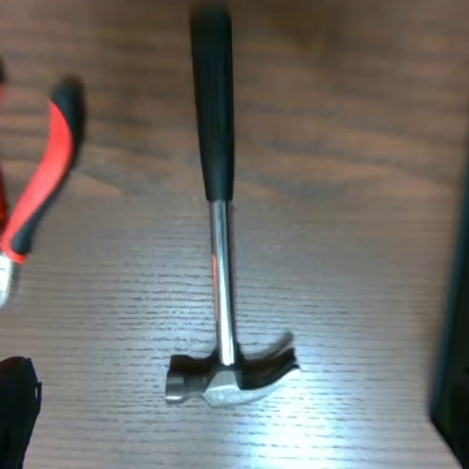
From the wrist camera view, how far is the hammer from the fingertips?
[A] 115 mm
[B] 200 mm
A
